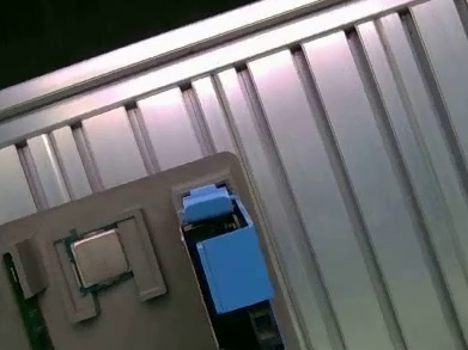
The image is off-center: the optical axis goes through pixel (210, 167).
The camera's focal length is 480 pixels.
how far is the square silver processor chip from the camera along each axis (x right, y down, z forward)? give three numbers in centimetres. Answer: (-7.1, 5.8, 30.4)
